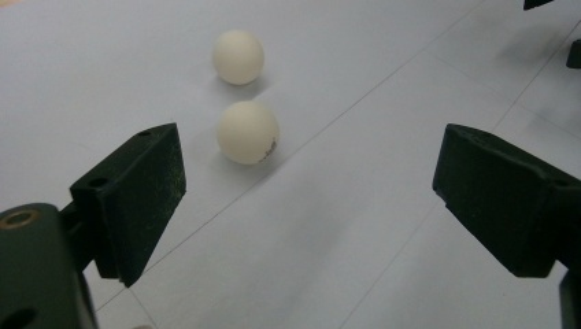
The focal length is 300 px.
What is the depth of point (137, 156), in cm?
7.4
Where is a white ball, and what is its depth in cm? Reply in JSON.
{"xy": [248, 132], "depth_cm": 17.5}
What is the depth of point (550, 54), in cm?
29.8
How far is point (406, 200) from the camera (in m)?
0.195
